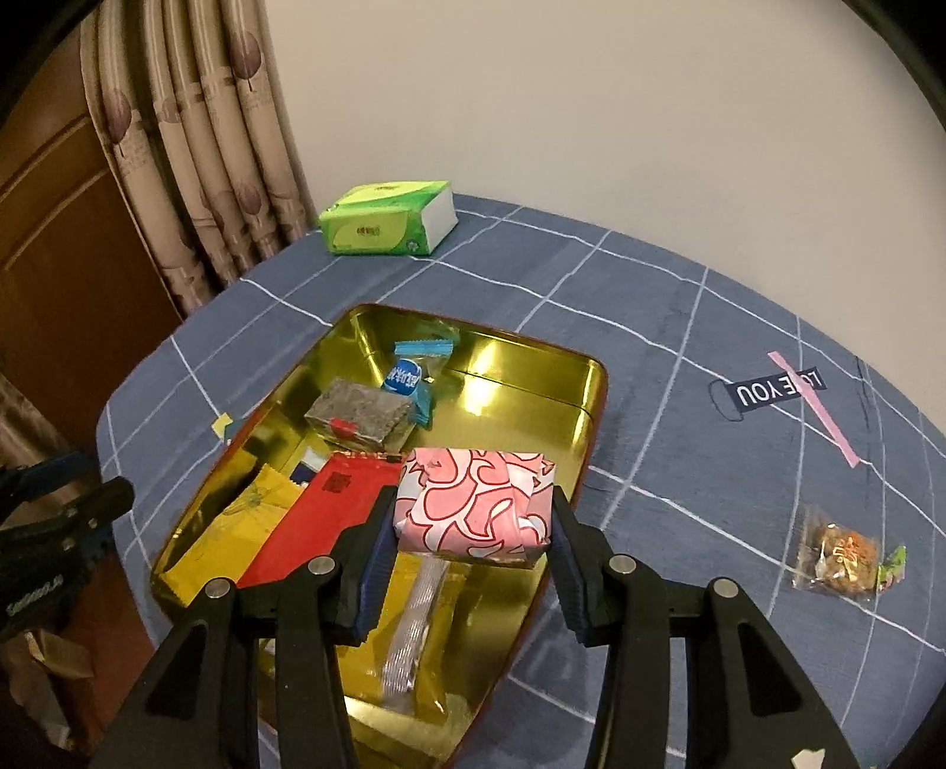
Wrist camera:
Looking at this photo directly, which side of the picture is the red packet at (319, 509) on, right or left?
left
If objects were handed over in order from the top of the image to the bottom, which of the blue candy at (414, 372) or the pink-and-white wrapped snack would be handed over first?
the blue candy
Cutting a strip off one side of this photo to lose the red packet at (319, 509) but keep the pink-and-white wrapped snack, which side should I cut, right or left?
left
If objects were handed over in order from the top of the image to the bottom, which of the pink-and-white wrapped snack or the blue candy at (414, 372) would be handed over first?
the blue candy
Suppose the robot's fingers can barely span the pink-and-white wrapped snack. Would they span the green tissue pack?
no
